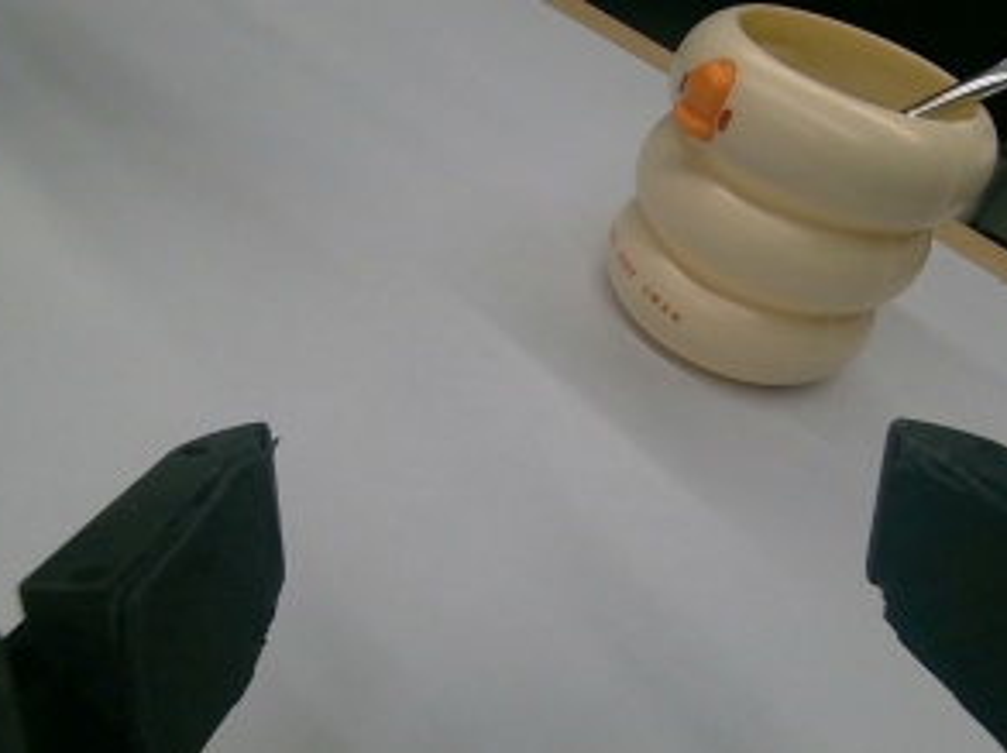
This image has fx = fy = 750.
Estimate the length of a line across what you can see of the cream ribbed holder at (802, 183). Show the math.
Physical span: about 9.7 cm
Edge pixels: (651, 131), (922, 266)
Span in the image = sqrt((922 - 651)^2 + (266 - 131)^2) = 303 px
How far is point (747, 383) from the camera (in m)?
0.270
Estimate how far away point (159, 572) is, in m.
0.066
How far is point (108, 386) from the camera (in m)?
0.201
